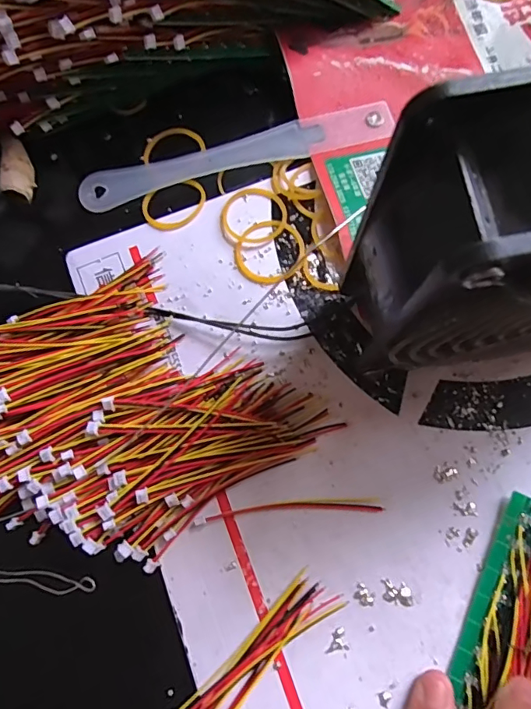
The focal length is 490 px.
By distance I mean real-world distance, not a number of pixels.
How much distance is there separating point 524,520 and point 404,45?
0.229 metres

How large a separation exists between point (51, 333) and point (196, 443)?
7.9 cm

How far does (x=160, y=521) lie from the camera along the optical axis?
0.188 meters

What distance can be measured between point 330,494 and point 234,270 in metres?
0.105

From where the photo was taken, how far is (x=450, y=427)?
20.0 centimetres

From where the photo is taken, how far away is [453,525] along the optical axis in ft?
0.619

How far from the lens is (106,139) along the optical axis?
247mm

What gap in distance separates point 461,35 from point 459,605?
0.879ft

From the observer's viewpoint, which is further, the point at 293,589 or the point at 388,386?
the point at 388,386

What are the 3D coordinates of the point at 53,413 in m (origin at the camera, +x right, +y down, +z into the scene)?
(-0.085, 0.024, 0.196)

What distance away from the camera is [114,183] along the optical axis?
0.781 ft

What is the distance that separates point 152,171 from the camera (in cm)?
24.0

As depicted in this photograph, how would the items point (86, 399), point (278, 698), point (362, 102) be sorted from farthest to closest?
1. point (362, 102)
2. point (86, 399)
3. point (278, 698)

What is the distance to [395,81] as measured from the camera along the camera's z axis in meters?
0.241

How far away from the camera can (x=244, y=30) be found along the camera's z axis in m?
0.239

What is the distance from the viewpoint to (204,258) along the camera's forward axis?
8.76 inches

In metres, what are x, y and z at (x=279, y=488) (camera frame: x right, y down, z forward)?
(0.005, 0.053, 0.194)

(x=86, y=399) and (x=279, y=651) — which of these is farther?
(x=86, y=399)

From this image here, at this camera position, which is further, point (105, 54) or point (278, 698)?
point (105, 54)

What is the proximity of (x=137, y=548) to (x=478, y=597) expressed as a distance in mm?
129

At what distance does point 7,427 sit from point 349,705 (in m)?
0.165

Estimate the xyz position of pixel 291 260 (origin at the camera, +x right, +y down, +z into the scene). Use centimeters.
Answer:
(1.2, -4.3, 22.1)

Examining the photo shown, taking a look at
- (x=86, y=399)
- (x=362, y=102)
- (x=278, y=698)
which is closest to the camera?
(x=278, y=698)
